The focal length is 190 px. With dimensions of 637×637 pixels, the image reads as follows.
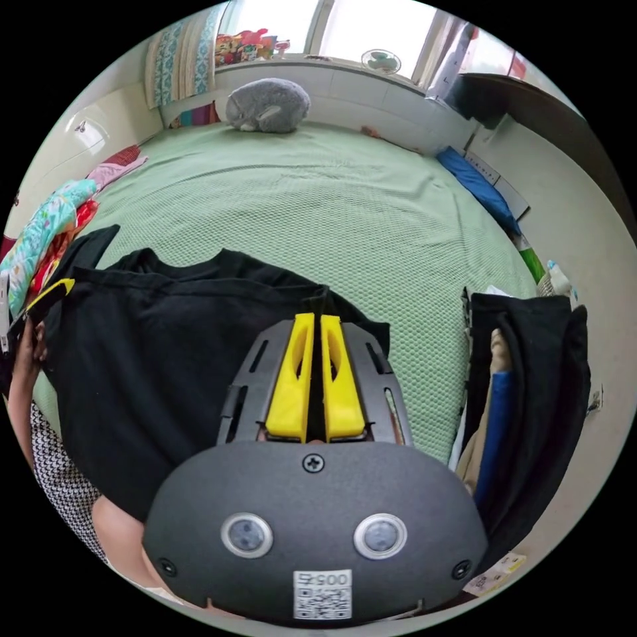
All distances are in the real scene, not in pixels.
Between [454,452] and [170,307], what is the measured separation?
0.404m

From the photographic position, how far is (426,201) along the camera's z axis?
417mm

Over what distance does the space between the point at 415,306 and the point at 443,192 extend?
2.015ft

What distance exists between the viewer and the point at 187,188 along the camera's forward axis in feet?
1.002

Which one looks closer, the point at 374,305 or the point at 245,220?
the point at 374,305

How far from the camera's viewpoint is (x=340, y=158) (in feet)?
1.549

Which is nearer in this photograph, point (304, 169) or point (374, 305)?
point (374, 305)

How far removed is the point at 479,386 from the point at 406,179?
2.082 feet

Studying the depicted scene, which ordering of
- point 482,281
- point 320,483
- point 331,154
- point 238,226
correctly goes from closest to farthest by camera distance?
point 320,483 → point 238,226 → point 482,281 → point 331,154

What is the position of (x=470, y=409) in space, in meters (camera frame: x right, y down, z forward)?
(0.187, 0.108, 0.164)

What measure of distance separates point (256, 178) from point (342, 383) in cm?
47.4

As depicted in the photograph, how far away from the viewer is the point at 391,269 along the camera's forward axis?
0.865ft

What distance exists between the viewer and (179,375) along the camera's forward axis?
0.167m

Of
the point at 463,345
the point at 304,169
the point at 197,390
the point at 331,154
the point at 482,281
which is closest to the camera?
the point at 197,390

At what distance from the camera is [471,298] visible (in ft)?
0.609

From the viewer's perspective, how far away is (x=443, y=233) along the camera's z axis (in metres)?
0.346

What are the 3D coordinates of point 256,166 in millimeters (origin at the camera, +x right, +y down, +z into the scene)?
(-163, -413, 376)

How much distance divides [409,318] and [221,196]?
414mm

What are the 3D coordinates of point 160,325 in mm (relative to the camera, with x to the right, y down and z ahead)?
(-191, 5, 176)

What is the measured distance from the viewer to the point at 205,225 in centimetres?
25.9

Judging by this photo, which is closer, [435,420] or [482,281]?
[435,420]

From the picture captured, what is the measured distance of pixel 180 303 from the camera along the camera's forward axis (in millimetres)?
192

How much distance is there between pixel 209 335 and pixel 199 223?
21.6 centimetres
